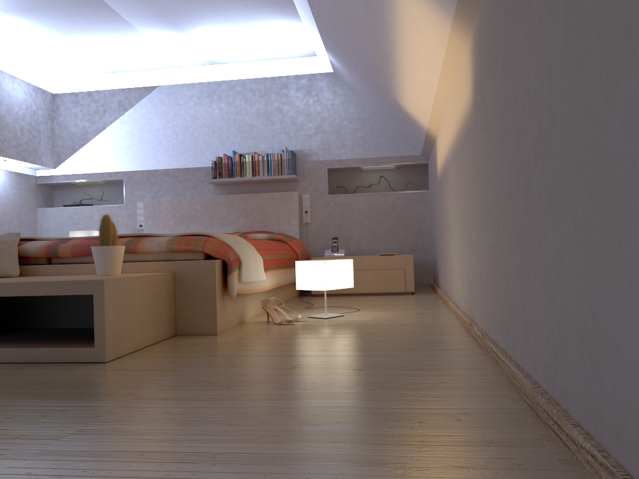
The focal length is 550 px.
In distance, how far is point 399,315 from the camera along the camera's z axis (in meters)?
3.16

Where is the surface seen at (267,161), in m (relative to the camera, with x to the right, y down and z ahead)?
(-0.52, -0.78, 5.52)

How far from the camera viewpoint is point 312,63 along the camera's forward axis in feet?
18.6

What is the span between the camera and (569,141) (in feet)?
3.35

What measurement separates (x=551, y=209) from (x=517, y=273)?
1.29ft

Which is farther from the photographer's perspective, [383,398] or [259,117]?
[259,117]

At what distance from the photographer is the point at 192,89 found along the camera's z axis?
5.85 metres

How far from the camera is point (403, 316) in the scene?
312 centimetres

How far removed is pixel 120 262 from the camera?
247 centimetres

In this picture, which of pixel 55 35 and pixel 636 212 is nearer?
pixel 636 212

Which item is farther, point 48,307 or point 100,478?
point 48,307

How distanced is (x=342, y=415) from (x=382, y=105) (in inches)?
161

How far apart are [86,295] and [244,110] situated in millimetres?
3541

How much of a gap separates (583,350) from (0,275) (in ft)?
8.46

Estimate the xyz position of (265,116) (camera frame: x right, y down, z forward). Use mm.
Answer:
(-559, -1277, 5735)

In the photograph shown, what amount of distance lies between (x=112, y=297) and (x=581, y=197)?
1697mm

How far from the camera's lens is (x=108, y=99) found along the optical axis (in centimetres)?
598

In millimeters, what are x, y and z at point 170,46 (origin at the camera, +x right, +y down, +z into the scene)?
(-1425, -1841, 5275)

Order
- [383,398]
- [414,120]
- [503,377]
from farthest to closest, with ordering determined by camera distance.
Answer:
[414,120] → [503,377] → [383,398]

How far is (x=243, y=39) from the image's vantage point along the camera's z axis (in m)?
5.16

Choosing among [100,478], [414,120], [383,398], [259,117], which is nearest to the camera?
[100,478]

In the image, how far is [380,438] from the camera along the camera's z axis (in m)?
1.13

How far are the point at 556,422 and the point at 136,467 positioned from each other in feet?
2.66
